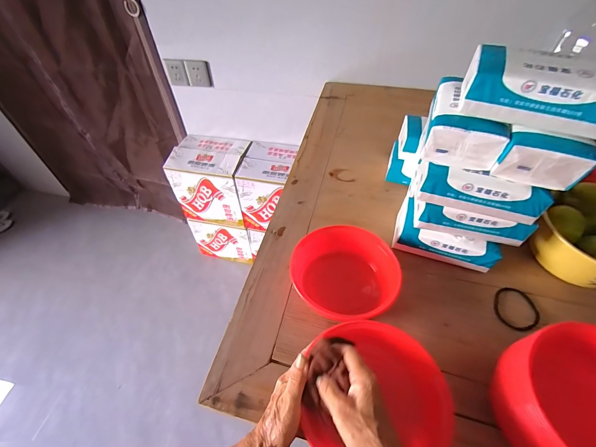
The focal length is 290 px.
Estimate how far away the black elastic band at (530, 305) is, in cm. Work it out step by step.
Opposite edges: (493, 311), (539, 311)
Actual span ≈ 7.3 cm
Span in the image = 539 − 493 = 46 px
Depth = focal length × actual span / span in the image = 290 × 7.3 / 46 = 46.0 cm
